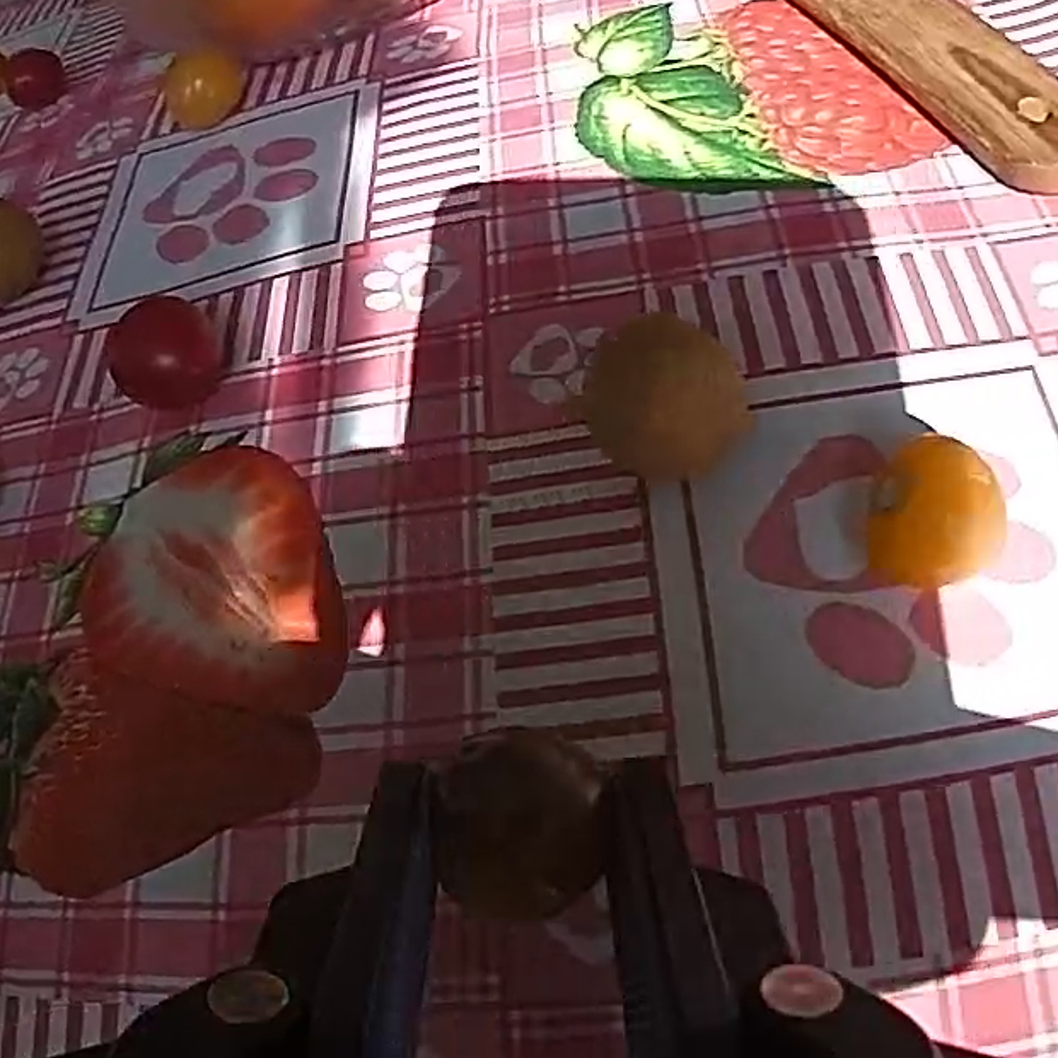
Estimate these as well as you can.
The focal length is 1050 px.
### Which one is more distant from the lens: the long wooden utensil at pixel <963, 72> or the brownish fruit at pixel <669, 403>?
the long wooden utensil

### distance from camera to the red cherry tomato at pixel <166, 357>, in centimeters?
18.7 centimeters

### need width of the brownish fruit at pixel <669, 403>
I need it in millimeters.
25 millimeters

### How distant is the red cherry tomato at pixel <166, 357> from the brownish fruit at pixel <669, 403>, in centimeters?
9.5 centimeters

